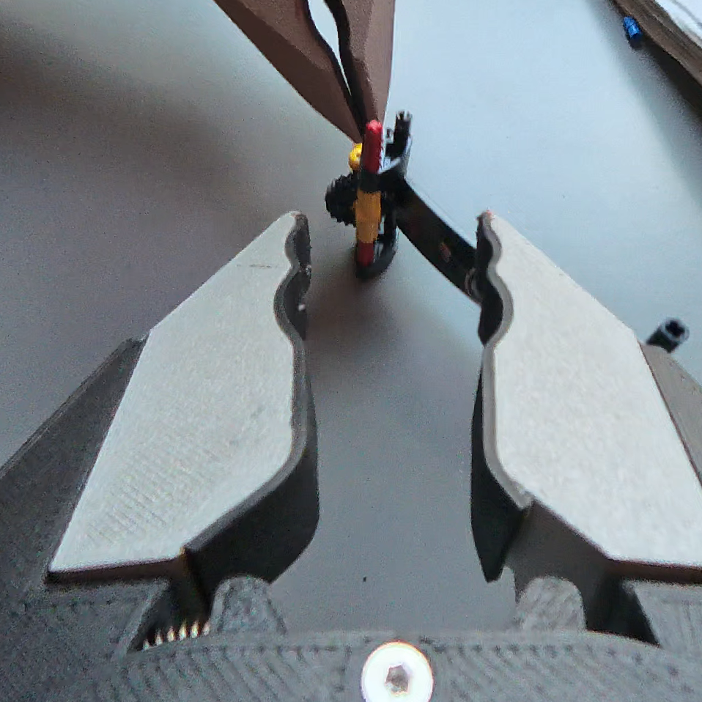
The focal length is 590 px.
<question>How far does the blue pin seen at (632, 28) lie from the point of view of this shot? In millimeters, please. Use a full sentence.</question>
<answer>Measured from the camera, the blue pin seen at (632, 28) is 245 mm away.</answer>
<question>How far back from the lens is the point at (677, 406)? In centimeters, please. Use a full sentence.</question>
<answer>Seen from the camera, the point at (677, 406) lies at a depth of 8.1 cm.</answer>
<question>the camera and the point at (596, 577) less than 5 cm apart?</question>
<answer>no</answer>
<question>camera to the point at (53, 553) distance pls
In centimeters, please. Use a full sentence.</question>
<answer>Relative to the camera, the point at (53, 553) sits at a depth of 6.9 cm.</answer>
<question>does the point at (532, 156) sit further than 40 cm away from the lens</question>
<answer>no</answer>
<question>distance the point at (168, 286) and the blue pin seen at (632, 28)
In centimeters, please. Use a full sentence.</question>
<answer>The point at (168, 286) and the blue pin seen at (632, 28) are 23.3 cm apart.</answer>
